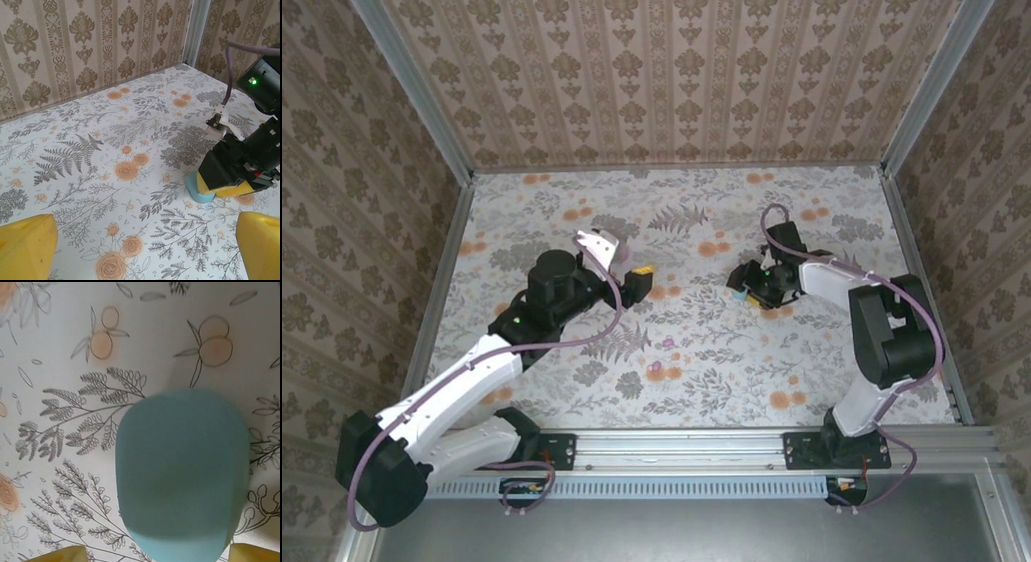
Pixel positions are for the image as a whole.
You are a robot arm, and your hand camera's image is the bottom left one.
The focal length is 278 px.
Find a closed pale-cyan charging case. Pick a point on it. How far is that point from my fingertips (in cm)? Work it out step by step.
Where the fingertips would meet: pixel (158, 557), depth ≈ 9.3 cm
Closed pale-cyan charging case: pixel (181, 473), depth ≈ 7.9 cm
Ahead = object depth - fingertip depth = 7.9 - 9.3 = -1.4 cm
Right of the fingertips ≈ 0.6 cm
Down from the fingertips ≈ -2.9 cm
Distance = √(ahead² + right² + down²) = √((-1.4)² + 0.6² + (-2.9)²) = 3.3 cm
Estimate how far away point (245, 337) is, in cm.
8.2
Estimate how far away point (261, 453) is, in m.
0.090
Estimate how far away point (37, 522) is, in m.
0.183
